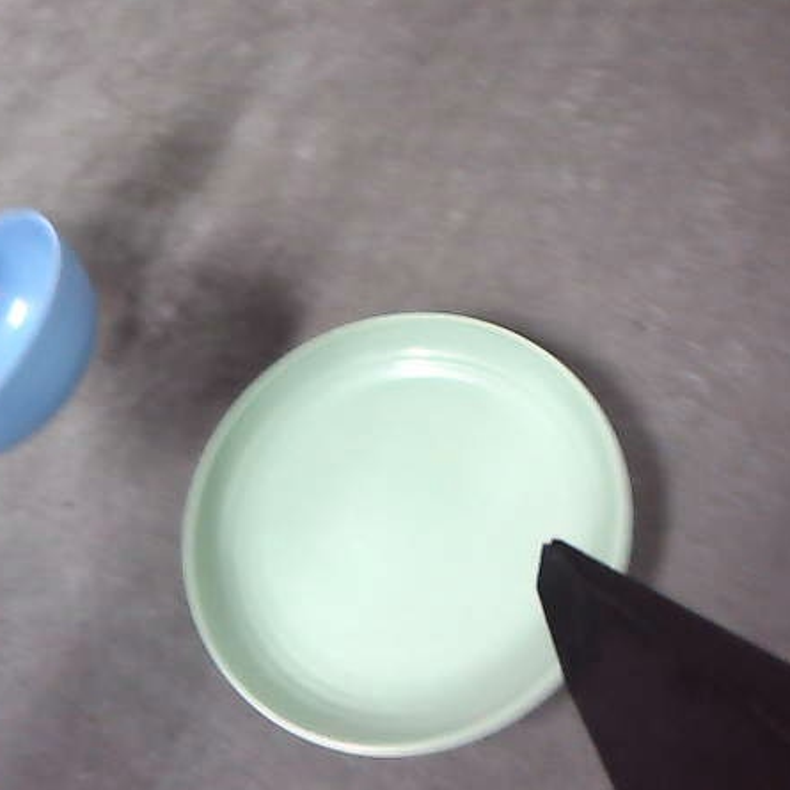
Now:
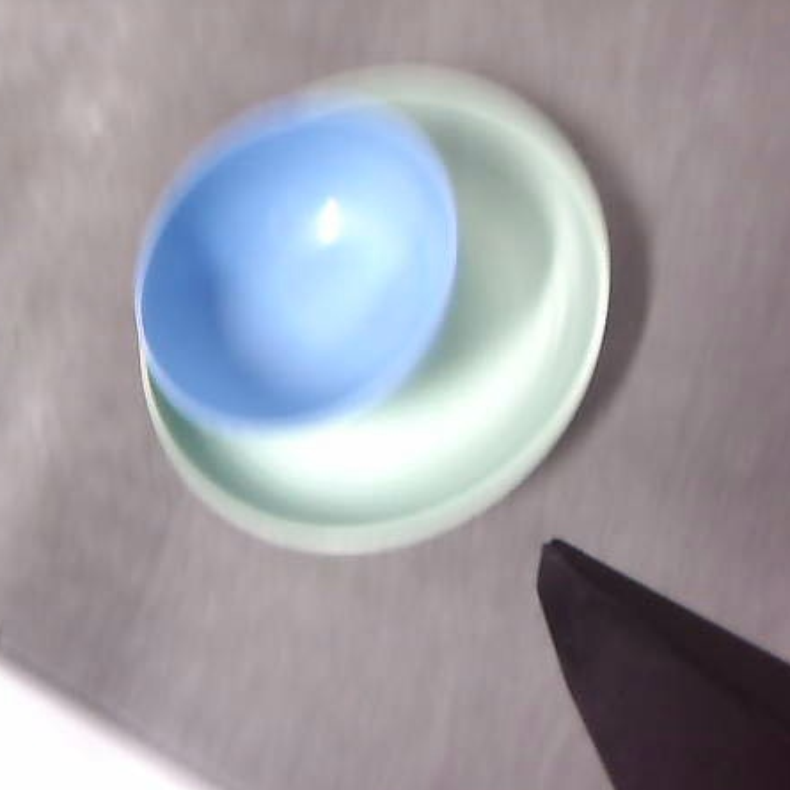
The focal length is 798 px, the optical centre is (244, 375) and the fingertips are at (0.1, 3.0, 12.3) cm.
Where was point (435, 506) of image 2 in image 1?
[445, 735]
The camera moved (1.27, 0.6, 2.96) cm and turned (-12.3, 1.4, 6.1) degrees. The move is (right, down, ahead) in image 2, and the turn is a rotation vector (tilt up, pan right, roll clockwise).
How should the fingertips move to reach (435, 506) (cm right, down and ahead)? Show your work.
Match in image 1: (445, 735)
Lens distortion: too large to triangulate
Estimated depth ~ 30.5 cm
Right of the camera = (x - centre x) * depth / focal length = (435 - 244) * 30.5 / 798 = 7.3 cm
Down from the camera = (y - centre y) * depth / focal length = (506 - 375) * 30.5 / 798 = 5.0 cm
Offset = (right, down, depth) - fingertips = (7.3, 5.0, 30.5) - (0.1, 3.0, 12.3) = (7.2, 2.0, 18.2) cm
Between the fingers? no
